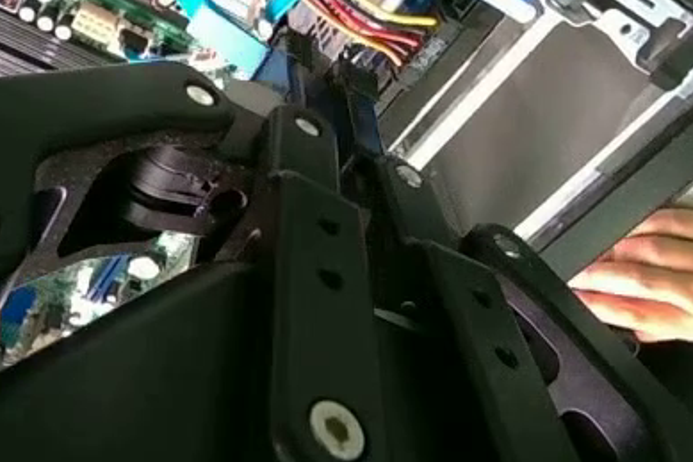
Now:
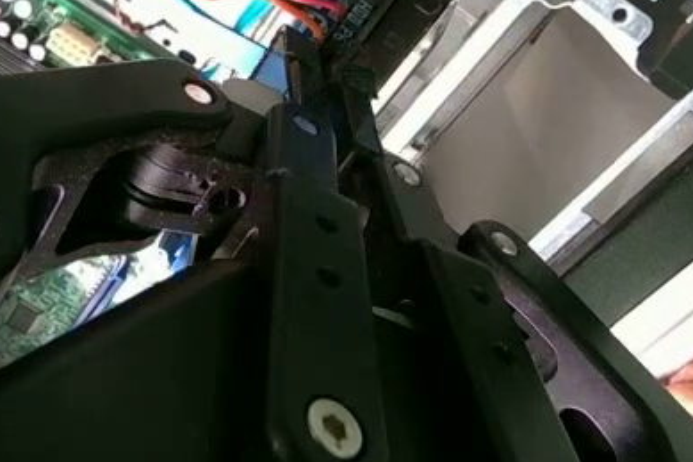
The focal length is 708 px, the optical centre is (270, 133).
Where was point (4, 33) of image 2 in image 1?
[28, 17]
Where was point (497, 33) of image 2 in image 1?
[532, 44]
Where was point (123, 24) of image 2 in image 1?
out of view
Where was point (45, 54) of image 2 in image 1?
[71, 33]
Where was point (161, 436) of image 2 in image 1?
on the gripper
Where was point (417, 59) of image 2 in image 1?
[467, 65]
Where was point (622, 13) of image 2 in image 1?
[628, 27]
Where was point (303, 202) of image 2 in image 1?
on the gripper
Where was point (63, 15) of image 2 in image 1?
out of view
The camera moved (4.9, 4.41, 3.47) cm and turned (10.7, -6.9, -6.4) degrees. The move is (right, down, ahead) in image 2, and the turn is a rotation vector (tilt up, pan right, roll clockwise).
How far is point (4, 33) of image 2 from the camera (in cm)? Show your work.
Match in image 1: (28, 17)
Lens distortion: small
With the camera's turn undone = (28, 17) rotated by (-10.7, 6.9, 6.4) degrees = (129, 131)
Shift in x = 129 - 4 = 125 px
Pixels from centre = 129 - 270 = -141 px
Depth = (focal length * move right - pixels from centre * move ahead) / shift = (708 * 4.9 - (-141) * 3.47) / 125 = (3469.2 - (-489.27)) / 125 = 3958.47 / 125 = 31.7 cm
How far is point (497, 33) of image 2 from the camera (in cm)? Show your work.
Match in image 1: (532, 44)
Lens distortion: small
With the camera's turn undone = (532, 44) rotated by (-10.7, 6.9, 6.4) degrees = (635, 212)
Shift in y = 212 - 33 = 179 px
Pixels from centre = 212 - 133 = 79 px
Depth = (focal length * move down - pixels from centre * move ahead) / shift = (708 * 4.41 - 79 * 3.47) / 179 = (3122.28 - 274.13) / 179 = 2848.15 / 179 = 15.9 cm
